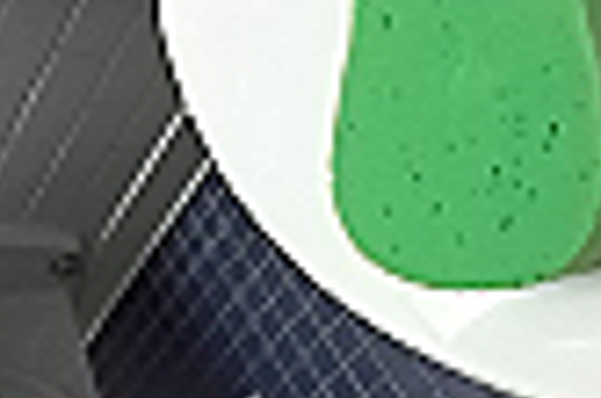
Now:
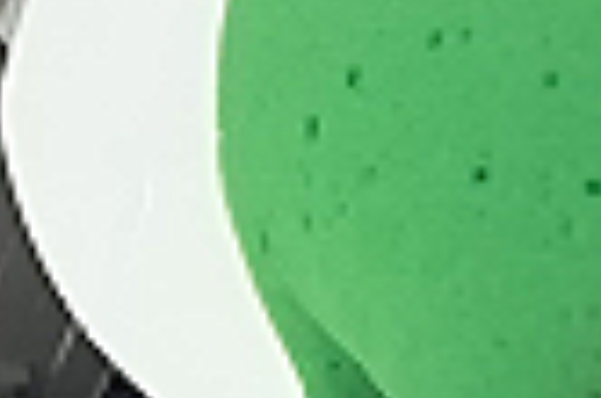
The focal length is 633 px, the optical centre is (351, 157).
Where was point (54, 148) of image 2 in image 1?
[216, 47]
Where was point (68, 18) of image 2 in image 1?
out of view
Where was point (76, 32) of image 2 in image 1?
out of view
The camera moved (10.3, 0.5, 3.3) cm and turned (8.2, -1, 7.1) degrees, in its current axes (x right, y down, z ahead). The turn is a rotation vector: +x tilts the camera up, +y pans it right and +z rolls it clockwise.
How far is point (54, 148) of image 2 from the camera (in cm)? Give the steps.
Same point in image 1: (216, 47)
Lens distortion: small
Without the rotation = (216, 47) rotated by (-8.2, 1, -7.1) degrees = (222, 155)
Parallax in x = 222 - 54 = 168 px
Pixels from centre = 222 - 351 = -129 px
Depth = (focal length * move right - pixels from centre * move ahead) / parallax = (633 * 10.3 - (-129) * 3.3) / 168 = (6519.9 - (-425.7)) / 168 = 6945.6 / 168 = 41.3 cm
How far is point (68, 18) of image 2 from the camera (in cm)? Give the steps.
Same point in image 1: out of view, so can't triangulate
Depth by eye: about 42.8 cm
